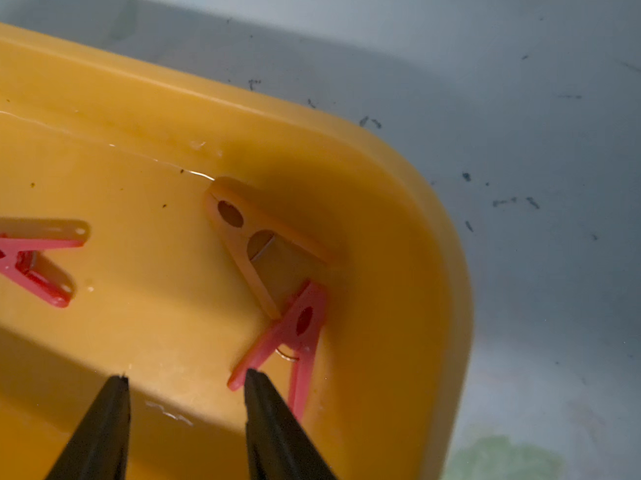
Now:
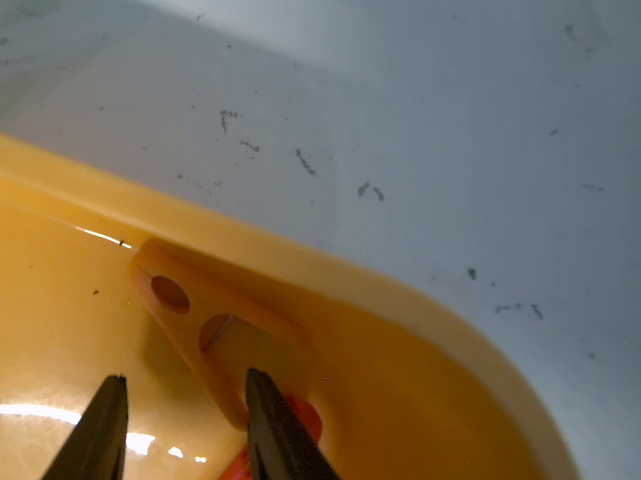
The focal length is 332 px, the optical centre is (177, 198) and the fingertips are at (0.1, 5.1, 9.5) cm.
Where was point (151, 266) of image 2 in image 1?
[218, 194]
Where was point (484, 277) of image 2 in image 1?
[478, 179]
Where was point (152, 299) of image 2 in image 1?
[216, 215]
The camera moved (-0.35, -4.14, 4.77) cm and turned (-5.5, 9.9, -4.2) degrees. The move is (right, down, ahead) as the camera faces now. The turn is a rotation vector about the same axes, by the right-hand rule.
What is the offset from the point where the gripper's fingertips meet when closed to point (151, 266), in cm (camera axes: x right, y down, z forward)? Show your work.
Same point in image 1: (218, 194)
Lens distortion: small
With the camera's turn undone = (218, 194) rotated by (5.5, -9.9, 4.2) degrees = (162, 163)
Parallax in y = 163 − 266 = -103 px
Pixels from centre = 163 − 198 = -35 px
Depth = (focal length × move down − pixels from centre × move ahead) ÷ parallax = (332 × (-4.14) − (-35) × 4.77) ÷ (-103) = (-1374.48 − (-166.95)) ÷ (-103) = -1207.53 ÷ (-103) = 11.7 cm
Right of the camera = (x − centre x) × depth ÷ focal length = (151 − 177) × 11.7 ÷ 332 = -0.9 cm
Down from the camera = (y − centre y) × depth ÷ focal length = (266 − 198) × 11.7 ÷ 332 = 2.4 cm
From the fingertips = (right, down, depth) − fingertips = (-0.9, 2.4, 11.7) − (0.1, 5.1, 9.5) = (-1.0, -2.7, 2.2) cm
Would closing now pinch that exact spot? no
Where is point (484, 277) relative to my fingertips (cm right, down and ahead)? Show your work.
Same point in image 1: (478, 179)
Lens distortion: small
With the camera's turn undone = (478, 179) rotated by (5.5, -9.9, 4.2) degrees = (390, 169)
Parallax in y = 169 − 277 = -108 px
Pixels from centre = 169 − 198 = -29 px
Depth = (focal length × move down − pixels from centre × move ahead) ÷ parallax = (332 × (-4.14) − (-29) × 4.77) ÷ (-108) = (-1374.48 − (-138.33)) ÷ (-108) = -1236.15 ÷ (-108) = 11.4 cm
Right of the camera ≈ 10.6 cm
Down from the camera ≈ 2.5 cm
From the fingertips = (right, down, depth) − fingertips = (10.6, 2.5, 11.4) − (0.1, 5.1, 9.5) = (10.5, -2.6, 1.9) cm
Would closing now pinch that exact spot? no
